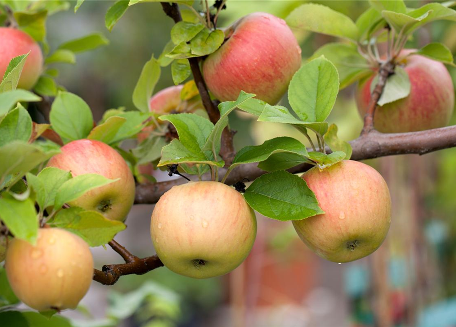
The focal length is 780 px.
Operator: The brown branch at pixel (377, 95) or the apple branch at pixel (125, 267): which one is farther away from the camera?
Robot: Probably the brown branch.
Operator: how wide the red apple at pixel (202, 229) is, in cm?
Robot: Looks like 6.8 centimetres.
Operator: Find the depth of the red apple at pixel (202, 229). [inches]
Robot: About 19.5 inches.
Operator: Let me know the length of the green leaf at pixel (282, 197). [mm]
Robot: About 53 millimetres, I think.
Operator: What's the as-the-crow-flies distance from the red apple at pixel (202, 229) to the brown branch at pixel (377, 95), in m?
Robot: Looks like 0.232 metres.
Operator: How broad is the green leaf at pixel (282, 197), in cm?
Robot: Maybe 3.2 centimetres.
